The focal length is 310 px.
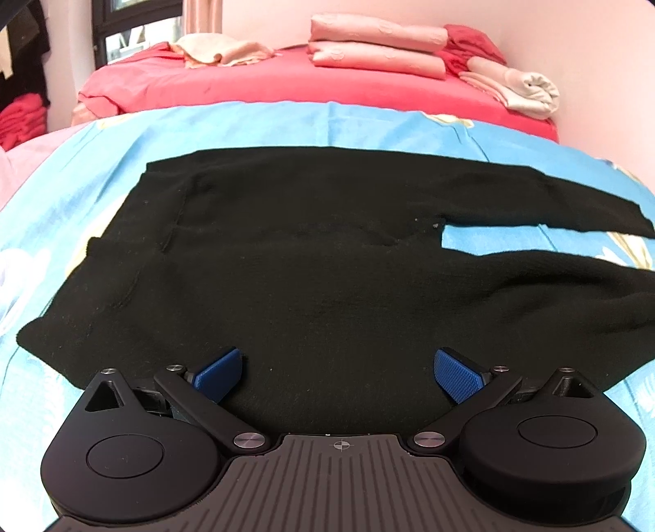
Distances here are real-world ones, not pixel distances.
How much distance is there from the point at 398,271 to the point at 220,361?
0.339 feet

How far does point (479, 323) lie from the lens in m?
0.151

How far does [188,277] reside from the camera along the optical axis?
0.179 meters

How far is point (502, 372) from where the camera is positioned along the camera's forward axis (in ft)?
0.301

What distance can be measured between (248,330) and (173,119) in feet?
1.272

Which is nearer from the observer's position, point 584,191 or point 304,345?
point 304,345

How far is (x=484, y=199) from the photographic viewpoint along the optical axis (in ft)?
0.878

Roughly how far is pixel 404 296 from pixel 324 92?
0.824m

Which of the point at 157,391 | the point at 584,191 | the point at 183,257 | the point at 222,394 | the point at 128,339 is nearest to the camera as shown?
the point at 157,391

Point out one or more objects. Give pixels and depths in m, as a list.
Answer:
- sky-blue printed cotton bedsheet (287, 127): 0.366 m

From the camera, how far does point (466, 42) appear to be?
0.997 m

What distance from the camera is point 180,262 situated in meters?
0.189

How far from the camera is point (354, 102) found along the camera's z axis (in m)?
0.796

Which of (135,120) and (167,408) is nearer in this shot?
(167,408)

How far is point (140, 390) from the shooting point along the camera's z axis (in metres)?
0.081

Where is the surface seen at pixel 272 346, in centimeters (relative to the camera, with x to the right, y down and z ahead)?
(-3.3, 3.5, 14.8)

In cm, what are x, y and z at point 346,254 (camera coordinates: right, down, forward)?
(0.5, -1.3, 18.3)

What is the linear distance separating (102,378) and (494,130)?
1.979ft
